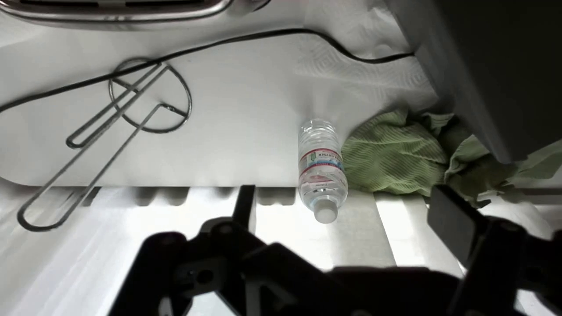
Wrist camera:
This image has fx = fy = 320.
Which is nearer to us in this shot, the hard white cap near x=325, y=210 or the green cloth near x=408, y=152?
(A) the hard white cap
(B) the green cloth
(A) the hard white cap
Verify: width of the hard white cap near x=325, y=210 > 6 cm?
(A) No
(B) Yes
(A) No
